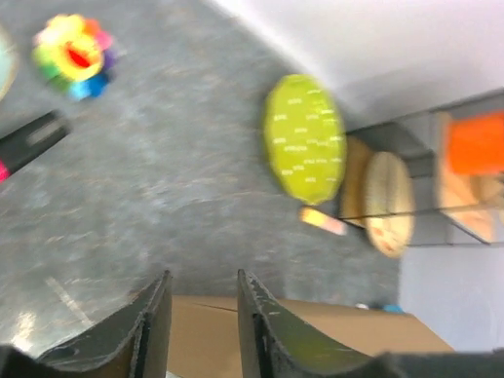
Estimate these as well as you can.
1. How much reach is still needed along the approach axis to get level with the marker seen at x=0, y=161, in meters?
0.153 meters
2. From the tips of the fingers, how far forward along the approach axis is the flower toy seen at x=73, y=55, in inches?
10.1 inches
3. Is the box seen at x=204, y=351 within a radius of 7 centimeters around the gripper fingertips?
no
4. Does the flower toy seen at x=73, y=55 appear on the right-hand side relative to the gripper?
no
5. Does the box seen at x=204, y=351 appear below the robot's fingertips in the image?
yes
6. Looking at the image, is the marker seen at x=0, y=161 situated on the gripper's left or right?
left
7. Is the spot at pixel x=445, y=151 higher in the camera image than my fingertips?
yes
